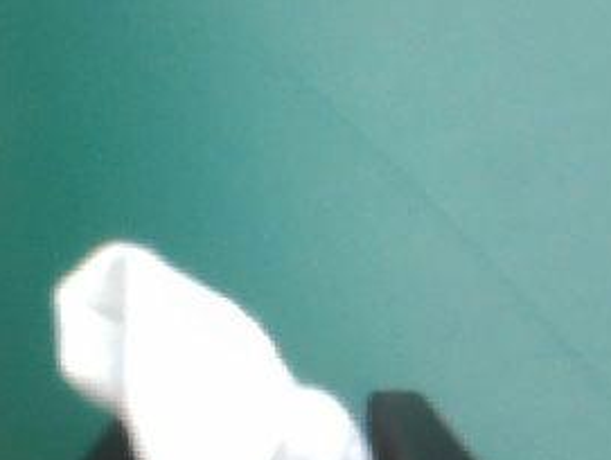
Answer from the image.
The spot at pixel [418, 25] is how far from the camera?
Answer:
26.6 cm.
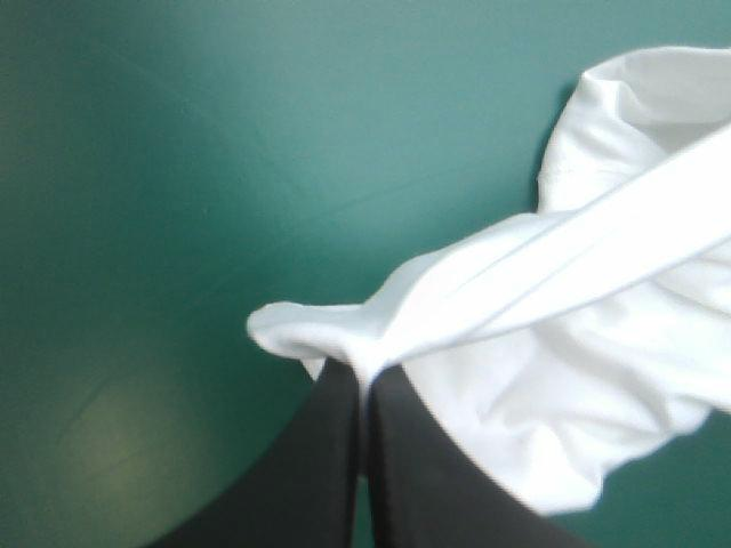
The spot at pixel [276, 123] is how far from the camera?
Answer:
27.2 cm.
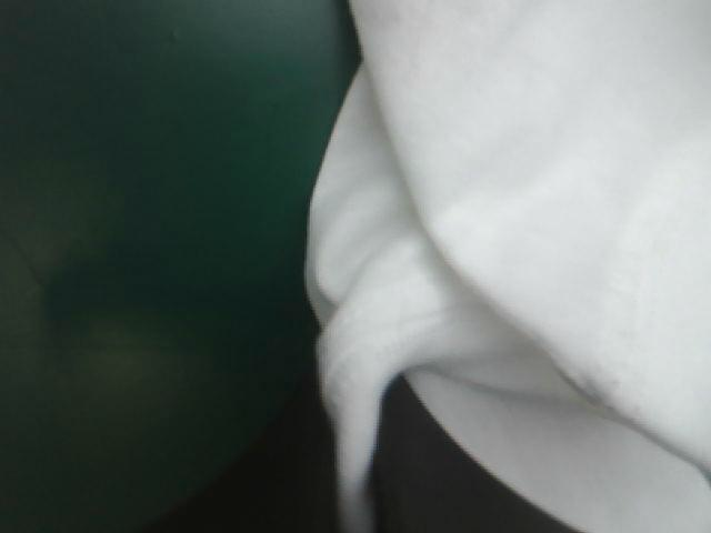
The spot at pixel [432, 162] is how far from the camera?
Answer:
10.8 cm.
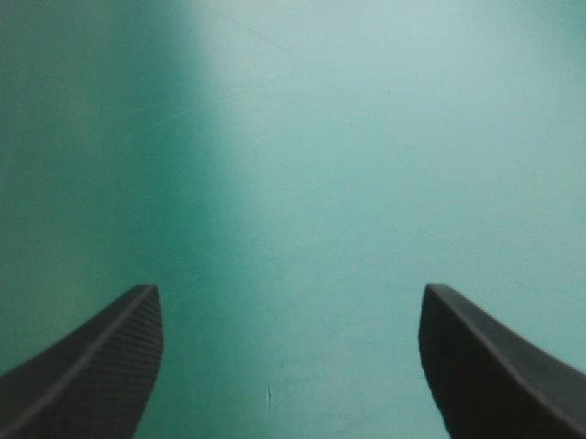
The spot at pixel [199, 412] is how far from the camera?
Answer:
21.2 cm.
